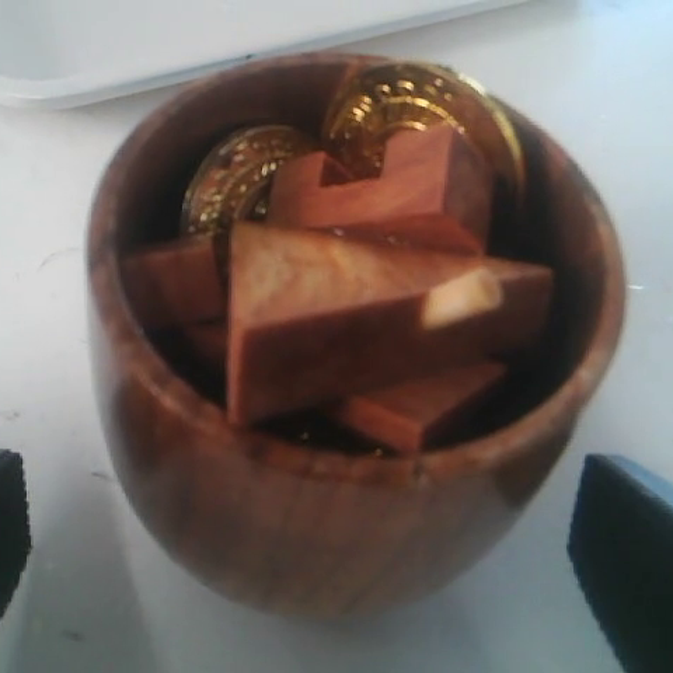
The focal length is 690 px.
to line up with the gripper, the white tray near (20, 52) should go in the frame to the right.
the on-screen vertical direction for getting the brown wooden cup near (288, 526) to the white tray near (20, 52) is up
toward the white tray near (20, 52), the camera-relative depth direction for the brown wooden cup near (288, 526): farther
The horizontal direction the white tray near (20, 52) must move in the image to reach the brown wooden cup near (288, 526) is right.
